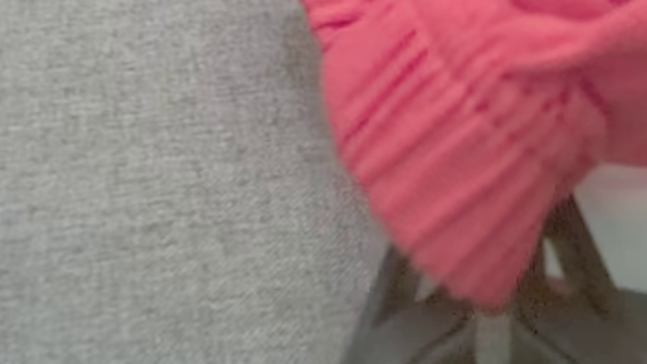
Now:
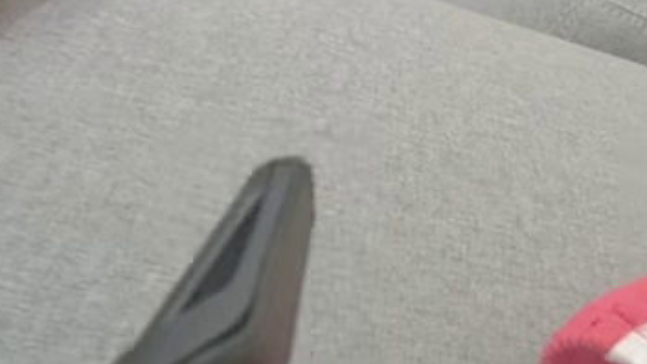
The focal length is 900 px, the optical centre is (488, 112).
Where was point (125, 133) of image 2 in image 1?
out of view
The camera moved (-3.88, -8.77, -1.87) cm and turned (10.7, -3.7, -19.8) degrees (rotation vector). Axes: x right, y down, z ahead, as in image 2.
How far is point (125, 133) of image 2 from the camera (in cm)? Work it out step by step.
Match in image 1: out of view, so can't triangulate
Estimated depth: about 25.8 cm
